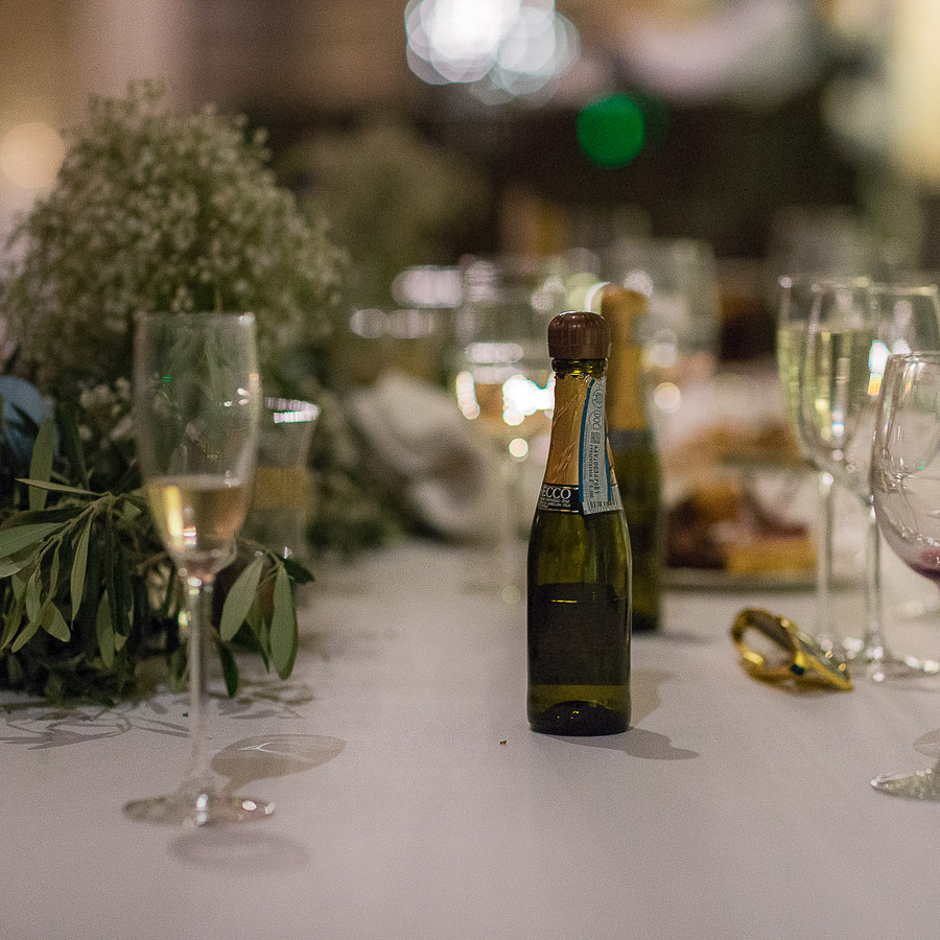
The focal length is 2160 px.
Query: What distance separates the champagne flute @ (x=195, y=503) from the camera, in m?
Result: 0.886m
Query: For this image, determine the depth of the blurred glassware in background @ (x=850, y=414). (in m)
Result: 1.150m
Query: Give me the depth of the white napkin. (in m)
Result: 1.640m
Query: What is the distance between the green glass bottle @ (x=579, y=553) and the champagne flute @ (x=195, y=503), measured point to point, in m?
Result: 0.201m
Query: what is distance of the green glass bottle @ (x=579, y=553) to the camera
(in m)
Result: 1.011m
